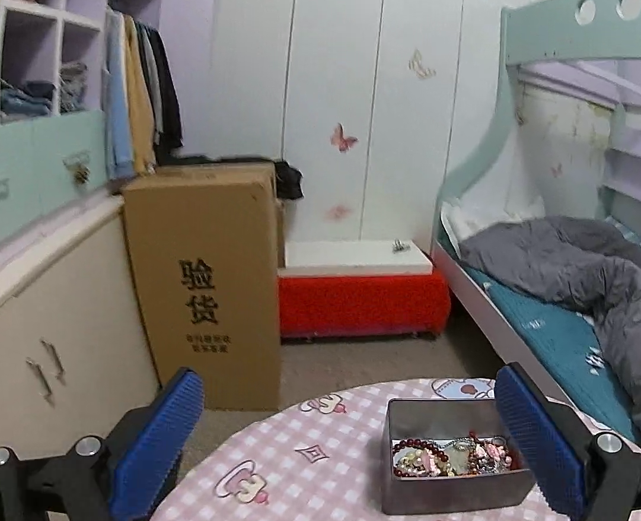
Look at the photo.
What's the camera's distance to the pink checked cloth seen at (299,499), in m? 0.29 m.
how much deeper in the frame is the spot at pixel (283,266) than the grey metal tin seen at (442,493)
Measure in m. 1.27 m.
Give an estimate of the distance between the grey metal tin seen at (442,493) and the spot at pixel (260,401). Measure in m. 1.13 m.
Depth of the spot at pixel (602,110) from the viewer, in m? 1.57 m.
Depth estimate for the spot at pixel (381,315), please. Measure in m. 1.59 m.
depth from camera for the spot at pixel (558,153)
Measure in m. 1.68 m.
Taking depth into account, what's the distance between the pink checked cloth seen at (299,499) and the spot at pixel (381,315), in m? 1.33 m.
